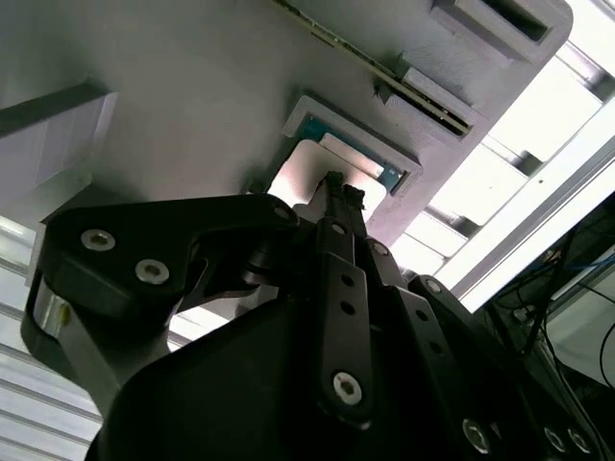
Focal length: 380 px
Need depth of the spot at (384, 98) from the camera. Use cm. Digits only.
13.6

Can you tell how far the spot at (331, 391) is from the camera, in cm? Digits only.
6.1

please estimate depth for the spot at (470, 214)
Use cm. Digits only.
18.7

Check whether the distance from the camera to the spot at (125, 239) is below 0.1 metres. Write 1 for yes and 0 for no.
1

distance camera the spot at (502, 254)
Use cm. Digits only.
19.7

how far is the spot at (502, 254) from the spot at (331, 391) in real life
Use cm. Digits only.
16.8

